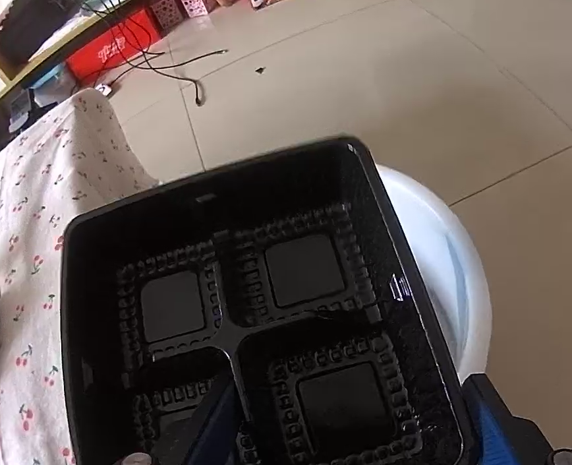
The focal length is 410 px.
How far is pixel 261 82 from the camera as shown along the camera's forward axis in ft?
2.65

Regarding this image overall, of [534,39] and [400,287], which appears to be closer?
[400,287]

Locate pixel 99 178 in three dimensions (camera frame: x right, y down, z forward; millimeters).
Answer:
(-171, -52, 340)

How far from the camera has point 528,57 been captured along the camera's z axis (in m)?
0.66

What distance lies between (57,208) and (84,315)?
21.1cm

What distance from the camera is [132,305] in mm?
141

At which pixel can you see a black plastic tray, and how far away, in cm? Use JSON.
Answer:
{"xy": [257, 315], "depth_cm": 13.3}

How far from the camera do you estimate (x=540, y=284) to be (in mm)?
447

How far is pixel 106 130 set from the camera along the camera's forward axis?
1.400ft

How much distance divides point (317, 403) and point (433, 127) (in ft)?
1.97

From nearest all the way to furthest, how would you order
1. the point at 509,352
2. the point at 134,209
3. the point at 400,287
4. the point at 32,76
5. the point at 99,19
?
the point at 400,287 < the point at 134,209 < the point at 509,352 < the point at 99,19 < the point at 32,76

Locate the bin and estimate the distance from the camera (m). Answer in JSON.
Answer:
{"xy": [448, 262], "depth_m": 0.194}

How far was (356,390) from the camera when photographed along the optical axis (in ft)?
0.39

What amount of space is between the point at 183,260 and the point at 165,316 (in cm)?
2.2

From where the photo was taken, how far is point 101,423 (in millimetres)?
113

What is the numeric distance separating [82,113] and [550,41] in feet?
2.87

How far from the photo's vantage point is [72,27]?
2.946 ft

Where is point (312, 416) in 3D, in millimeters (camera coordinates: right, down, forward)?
(7, 56, 116)

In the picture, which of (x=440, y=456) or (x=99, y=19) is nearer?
(x=440, y=456)
